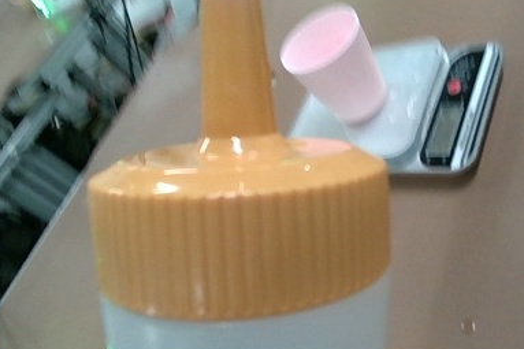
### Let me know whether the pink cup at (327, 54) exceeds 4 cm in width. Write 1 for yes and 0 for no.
1

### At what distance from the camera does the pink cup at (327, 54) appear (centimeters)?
46.0 cm

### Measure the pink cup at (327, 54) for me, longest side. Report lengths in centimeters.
10.8 cm

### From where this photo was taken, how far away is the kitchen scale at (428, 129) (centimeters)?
47.7 cm

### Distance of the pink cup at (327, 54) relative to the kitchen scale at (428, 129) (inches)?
4.4 in

